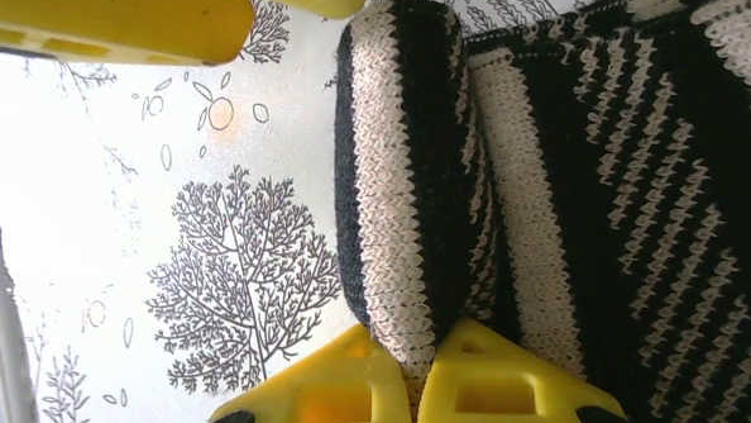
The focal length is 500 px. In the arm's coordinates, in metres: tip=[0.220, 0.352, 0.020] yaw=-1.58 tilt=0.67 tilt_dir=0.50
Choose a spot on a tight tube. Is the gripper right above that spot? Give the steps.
Tight tube: at (405, 177)
Going straight down, the gripper lands at: (437, 337)
Gap right in the picture ~ 0.005 m, ignoring height (the point only appears left of the landing spot because of the viewpoint)
Gap up in the picture ~ 0.031 m
Picture right, in the arm's axes = (cos(yaw), sin(yaw)) = (cos(-1.58), sin(-1.58)) = (-0.009, -1.000)
Picture up, in the arm's axes = (-sin(yaw), cos(yaw)) = (1.000, -0.009)
Move = gap right * picture right + gap up * picture up = 0.005 * (-0.009, -1.000) + 0.031 * (1.000, -0.009) = (0.031, -0.005) m
New position = tip + move = (0.220, 0.352) + (0.031, -0.005) = (0.251, 0.347) m
Length of the move = sqrt(0.031**2 + (-0.005)**2) = 0.031 m
Lined up (within 0.02 m)? 0.031 >= 0.02, so no
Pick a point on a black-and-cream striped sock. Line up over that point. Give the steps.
Black-and-cream striped sock: at (632, 177)
Going straight down, the gripper lands at: (437, 337)
Gap right in the picture ~ 0.040 m
Gap up in the picture ~ 0.031 m
Picture right, in the arm's axes = (cos(yaw), sin(yaw)) = (cos(-1.58), sin(-1.58)) = (-0.009, -1.000)
Picture up, in the arm's axes = (-sin(yaw), cos(yaw)) = (1.000, -0.009)
Move = gap right * picture right + gap up * picture up = 0.040 * (-0.009, -1.000) + 0.031 * (1.000, -0.009) = (0.031, -0.040) m
New position = tip + move = (0.220, 0.352) + (0.031, -0.040) = (0.251, 0.312) m
Length of the move = sqrt(0.031**2 + (-0.040)**2) = 0.051 m
Lined up before moving (within 0.02 m)? 0.051 >= 0.02, so no
